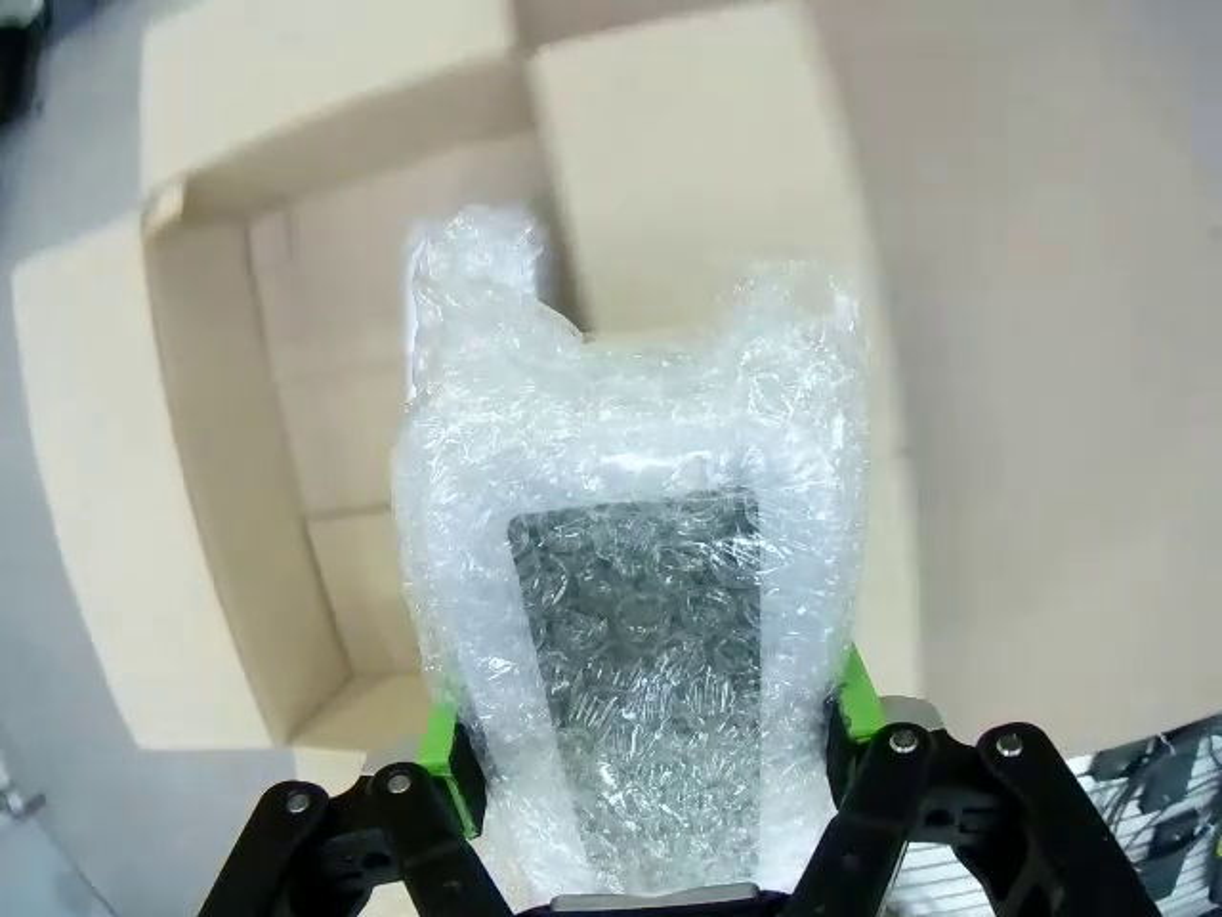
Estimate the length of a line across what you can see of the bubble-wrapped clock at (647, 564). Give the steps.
True size ≈ 7.9 cm
Endpoints: (404, 549), (855, 577)
Size in pixels = sqrt((855 - 404)^2 + (577 - 549)^2) = 452 px
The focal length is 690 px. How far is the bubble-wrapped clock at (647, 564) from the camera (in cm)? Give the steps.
Distance from the camera = focal length * true size / size in pixels = 690 * 7.9 / 452 = 12.1 cm
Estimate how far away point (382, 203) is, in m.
0.396
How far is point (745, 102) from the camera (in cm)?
25.8
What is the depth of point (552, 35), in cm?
35.1
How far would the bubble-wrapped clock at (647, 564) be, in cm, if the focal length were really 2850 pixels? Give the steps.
Distance from the camera = focal length * true size / size in pixels = 2850 * 7.9 / 452 = 49.8 cm
